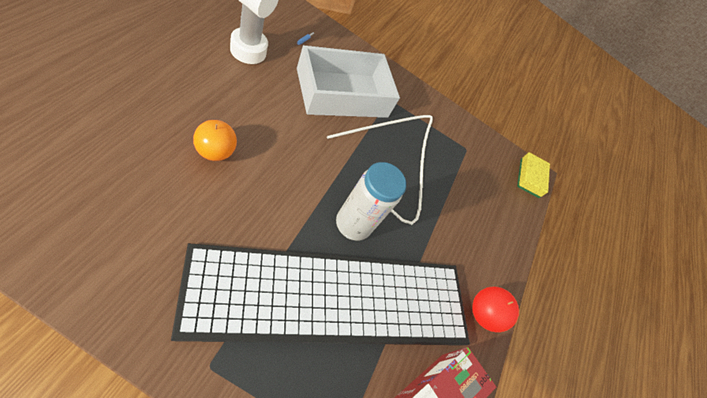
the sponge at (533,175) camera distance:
0.85 meters
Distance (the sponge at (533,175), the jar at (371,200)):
0.47 meters
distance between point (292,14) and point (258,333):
0.69 meters
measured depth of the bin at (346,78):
0.84 meters
